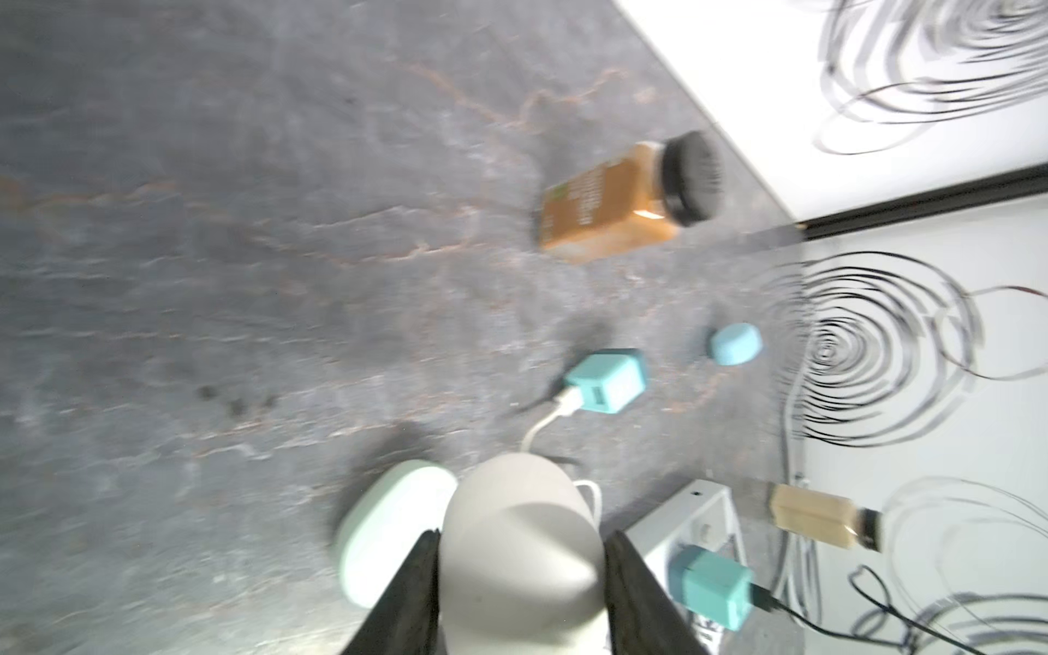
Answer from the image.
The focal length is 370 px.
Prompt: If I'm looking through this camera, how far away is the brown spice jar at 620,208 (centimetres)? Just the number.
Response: 19.7

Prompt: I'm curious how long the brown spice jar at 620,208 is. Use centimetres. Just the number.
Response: 10.4

